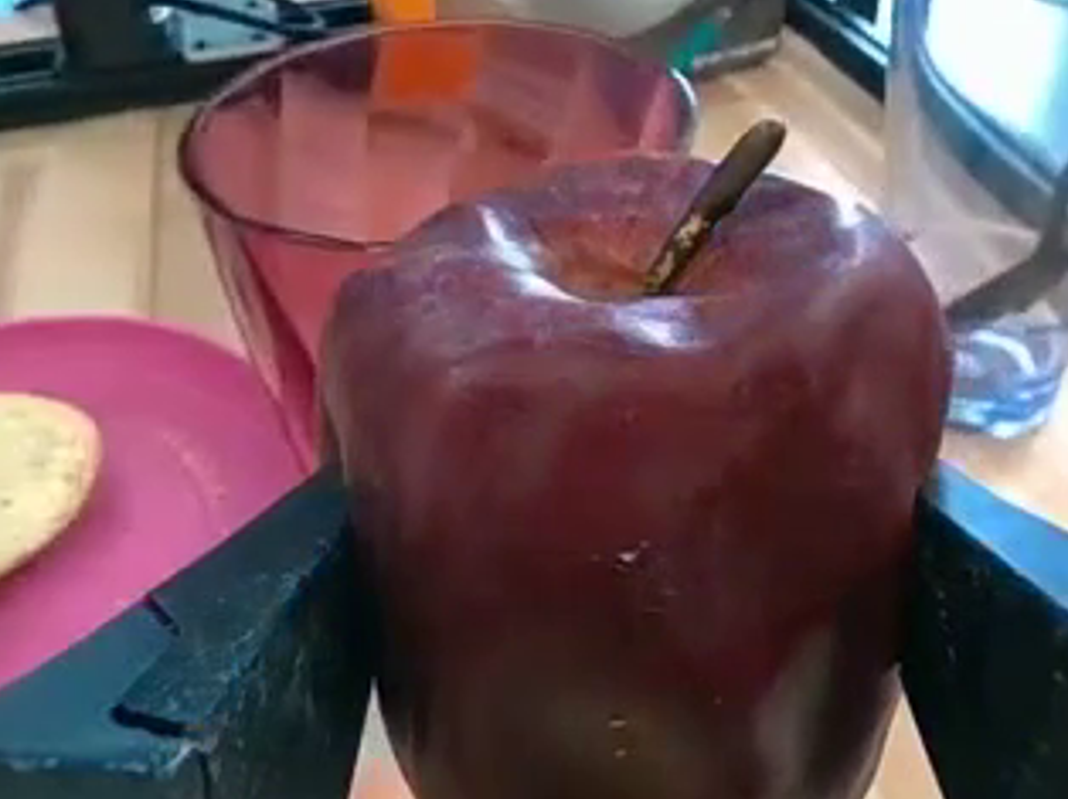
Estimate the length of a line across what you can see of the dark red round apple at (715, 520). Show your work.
Actual size ≈ 4.7 cm
Edges: (368, 587), (926, 481)
Size in pixels = √((926 − 368)² + (587 − 481)²) = 568 px
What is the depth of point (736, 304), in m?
0.087
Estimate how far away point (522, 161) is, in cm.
23.8
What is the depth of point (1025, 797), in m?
0.079
